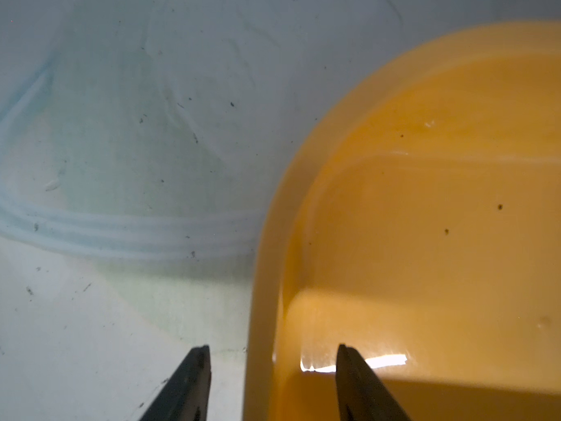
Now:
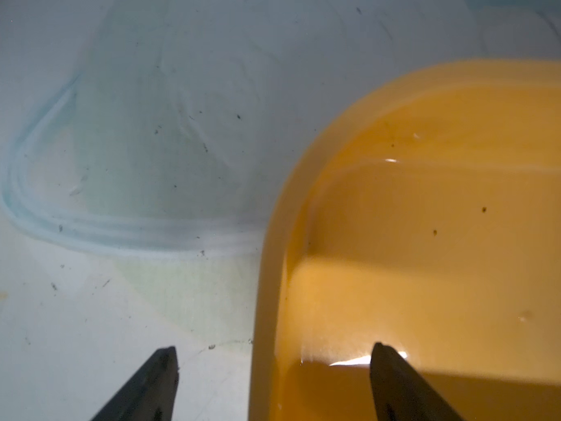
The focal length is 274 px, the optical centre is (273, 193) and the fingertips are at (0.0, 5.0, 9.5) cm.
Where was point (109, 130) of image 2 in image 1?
[88, 118]
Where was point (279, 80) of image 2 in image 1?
[277, 64]
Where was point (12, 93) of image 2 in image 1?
out of view
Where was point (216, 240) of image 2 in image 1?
[208, 239]
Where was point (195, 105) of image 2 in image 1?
[183, 92]
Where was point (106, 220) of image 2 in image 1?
[86, 219]
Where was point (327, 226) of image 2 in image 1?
[329, 227]
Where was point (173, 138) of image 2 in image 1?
[159, 128]
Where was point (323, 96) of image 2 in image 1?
[325, 82]
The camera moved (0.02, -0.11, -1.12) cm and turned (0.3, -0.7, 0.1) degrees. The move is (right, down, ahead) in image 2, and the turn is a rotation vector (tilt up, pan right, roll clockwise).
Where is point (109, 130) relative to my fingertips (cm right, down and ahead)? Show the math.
Match in image 1: (88, 118)
Lens distortion: small
Without the rotation = (88, 118) rotated by (-0.3, 0.7, -0.1) degrees = (93, 120)
Disparity in x = 93 - 109 = -16 px
Pixels from centre = 93 - 273 = -180 px
Depth = (focal length × move right - pixels from centre × move ahead) / disparity = (274 × 0.02 - (-180) × (-1.12)) / (-16) = (5.48 - 201.6) / (-16) = -196.12 / (-16) = 12.3 cm
Right of the camera = (x - centre x) × depth / focal length = (109 - 273) × 12.3 / 274 = -7.4 cm
Down from the camera = (y - centre y) × depth / focal length = (130 - 193) × 12.3 / 274 = -2.8 cm
From the fingertips = (right, down, depth) - fingertips = (-7.4, -2.8, 12.3) - (0.0, 5.0, 9.5) = (-7.4, -7.8, 2.8) cm
Between the fingers? no
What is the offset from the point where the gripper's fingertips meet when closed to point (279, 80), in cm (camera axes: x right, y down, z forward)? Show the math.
Match in image 1: (277, 64)
Lens distortion: small
Without the rotation = (277, 64) rotated by (-0.3, 0.7, -0.1) degrees = (280, 66)
Disparity in y = 66 - 80 = -14 px
Pixels from centre = 66 - 193 = -127 px
Depth = (focal length × move down - pixels from centre × move ahead) / disparity = (274 × (-0.11) - (-127) × (-1.12)) / (-14) = (-30.14 - 142.24) / (-14) = -172.38 / (-14) = 12.3 cm
Right of the camera ≈ 0.3 cm
Down from the camera ≈ -4.8 cm
From the fingertips = (right, down, depth) - fingertips = (0.3, -4.8, 12.3) - (0.0, 5.0, 9.5) = (0.3, -9.8, 2.8) cm
Between the fingers? no
